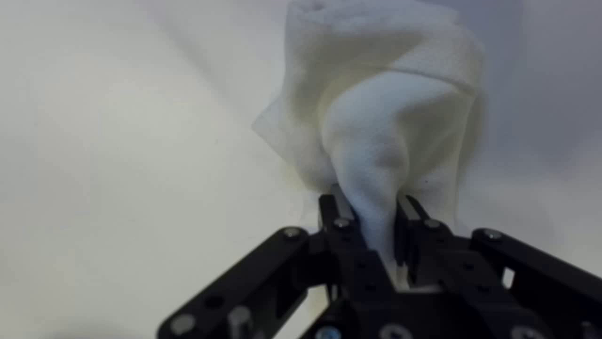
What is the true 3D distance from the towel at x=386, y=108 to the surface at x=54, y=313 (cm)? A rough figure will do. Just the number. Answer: 36
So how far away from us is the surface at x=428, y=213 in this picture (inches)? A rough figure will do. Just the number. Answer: 7
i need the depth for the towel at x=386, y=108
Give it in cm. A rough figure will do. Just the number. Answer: 14
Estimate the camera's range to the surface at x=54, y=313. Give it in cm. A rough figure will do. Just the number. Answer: 33
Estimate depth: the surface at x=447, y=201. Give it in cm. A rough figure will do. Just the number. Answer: 17
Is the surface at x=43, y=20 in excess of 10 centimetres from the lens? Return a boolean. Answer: true
